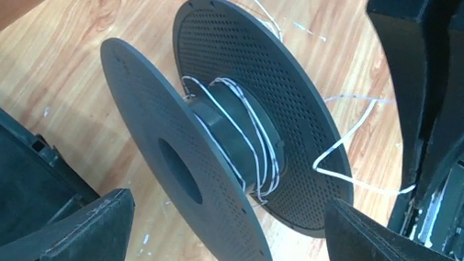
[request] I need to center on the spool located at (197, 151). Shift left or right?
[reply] left
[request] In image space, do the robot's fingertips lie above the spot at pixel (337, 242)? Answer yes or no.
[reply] yes
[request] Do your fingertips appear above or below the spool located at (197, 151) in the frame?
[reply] below
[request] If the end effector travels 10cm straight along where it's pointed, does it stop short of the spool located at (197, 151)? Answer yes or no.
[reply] no
